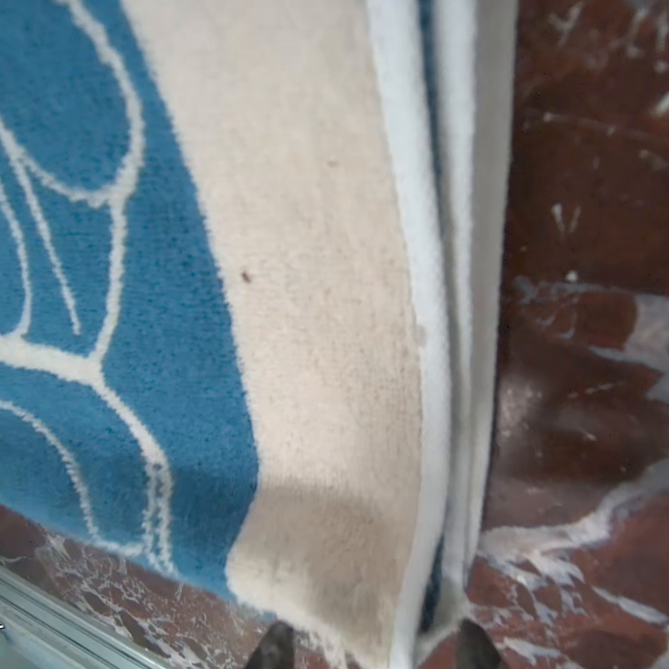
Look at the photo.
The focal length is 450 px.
The lateral move that lines the hand up with the towel at pixel (128, 220) is 0.050 m to the left.
In camera coordinates, the towel at pixel (128, 220) has a depth of 0.095 m.
